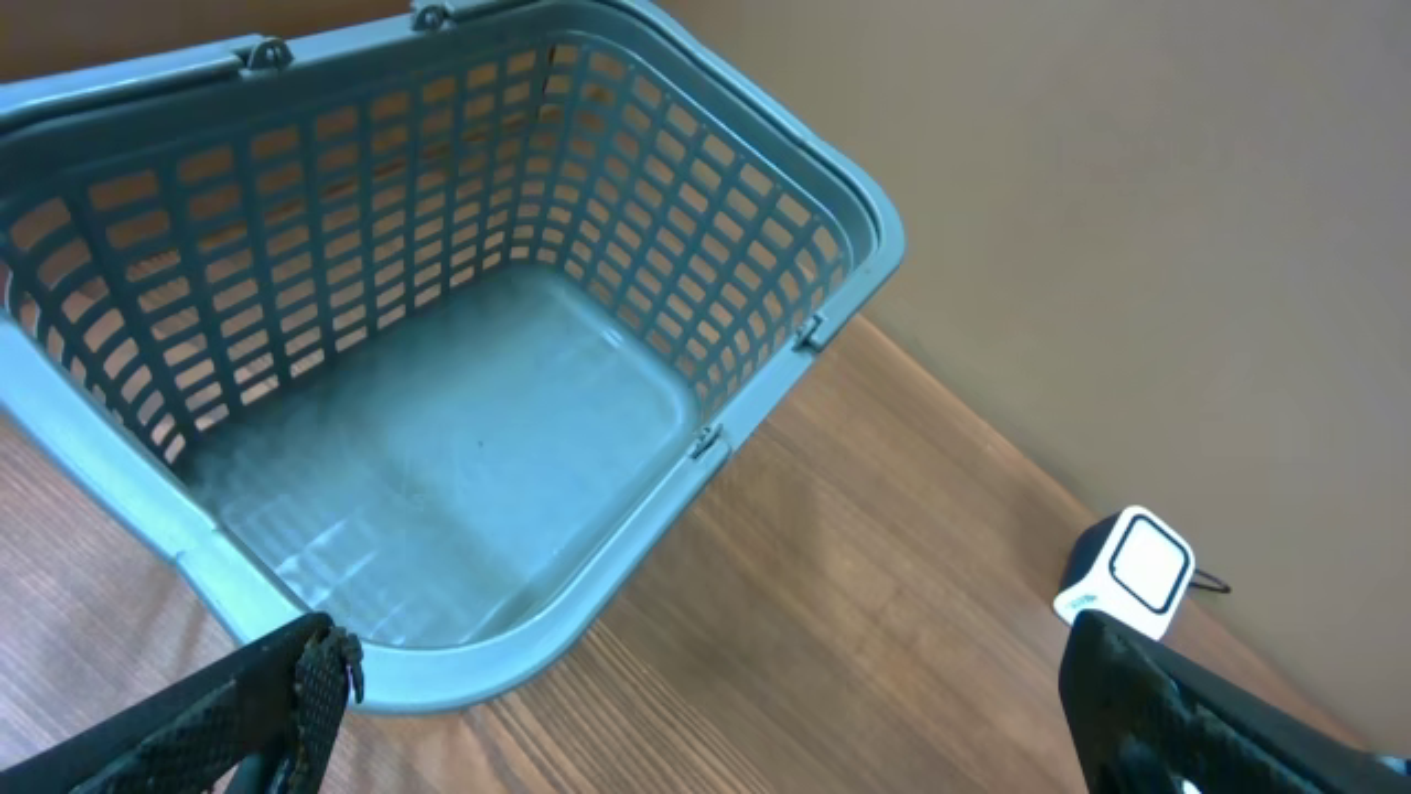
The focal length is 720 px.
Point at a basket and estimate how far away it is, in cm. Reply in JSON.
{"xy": [444, 256], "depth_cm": 56.9}
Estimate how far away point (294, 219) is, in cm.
41.9
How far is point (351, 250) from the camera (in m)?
0.475
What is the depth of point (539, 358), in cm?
61.6
